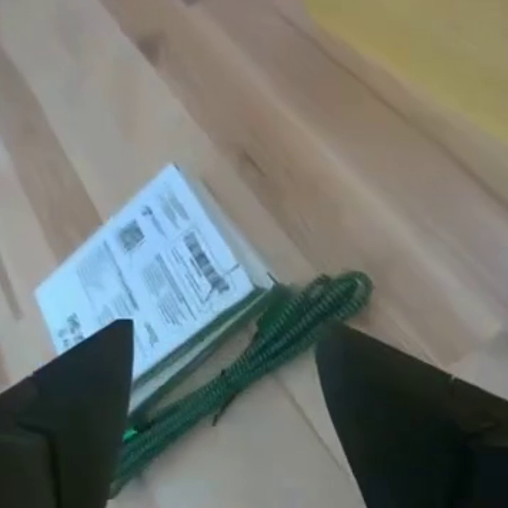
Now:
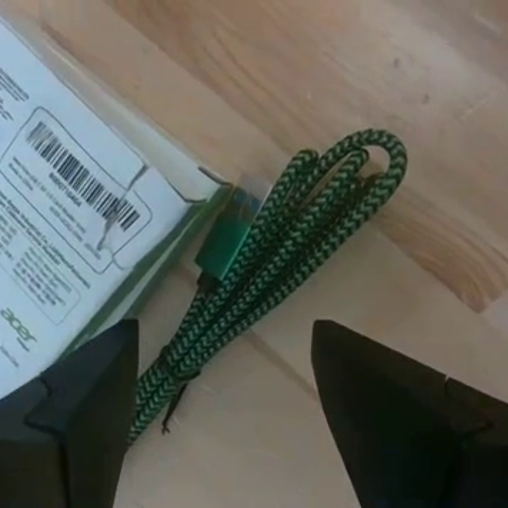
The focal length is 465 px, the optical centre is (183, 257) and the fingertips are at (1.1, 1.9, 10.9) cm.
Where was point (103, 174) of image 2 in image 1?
[216, 264]
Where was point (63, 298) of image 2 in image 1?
[180, 322]
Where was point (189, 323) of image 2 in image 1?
[243, 358]
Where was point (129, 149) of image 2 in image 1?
[232, 255]
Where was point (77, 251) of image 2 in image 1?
[193, 299]
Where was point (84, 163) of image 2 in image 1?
[208, 257]
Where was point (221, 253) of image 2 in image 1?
[268, 321]
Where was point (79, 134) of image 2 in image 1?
[210, 243]
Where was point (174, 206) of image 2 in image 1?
[248, 287]
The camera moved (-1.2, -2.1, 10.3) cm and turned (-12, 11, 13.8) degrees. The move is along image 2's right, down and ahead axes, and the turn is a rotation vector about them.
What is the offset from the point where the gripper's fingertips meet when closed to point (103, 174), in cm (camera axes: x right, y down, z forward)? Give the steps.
In image 1: (216, 264)
Lens distortion: small, but there's too little parallax to triangulate reliably
Estimated depth ≈ 10.9 cm
Right of the camera = (x - centre x) * depth / focal length = (103 - 183) * 10.9 / 465 = -1.9 cm
Down from the camera = (y - centre y) * depth / focal length = (174 - 257) * 10.9 / 465 = -1.9 cm
Offset = (right, down, depth) - fingertips = (-1.9, -1.9, 10.9) - (1.1, 1.9, 10.9) = (-3.0, -3.8, 0.0) cm
Between the fingers? no
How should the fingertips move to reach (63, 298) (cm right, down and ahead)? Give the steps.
In image 1: (180, 322)
Lens distortion: small
Without the rotation = (180, 322) rotated by (12, -11, -13.8) degrees = (95, 235)
Disparity in y = 235 - 298 = -63 px
Pixels from centre = 235 - 257 = -22 px
Depth = (focal length * move down - pixels from centre * move ahead) / disparity = (465 * (-2.1) - (-22) * 10.3) / (-63) = (-976.5 - (-226.6)) / (-63) = -749.9 / (-63) = 11.9 cm
Right of the camera = (x - centre x) * depth / focal length = (63 - 183) * 11.9 / 465 = -3.1 cm
Down from the camera = (y - centre y) * depth / focal length = (298 - 257) * 11.9 / 465 = 1.0 cm
Offset = (right, down, depth) - fingertips = (-3.1, 1.0, 11.9) - (1.1, 1.9, 10.9) = (-4.2, -0.9, 1.0) cm
Between the fingers? maybe
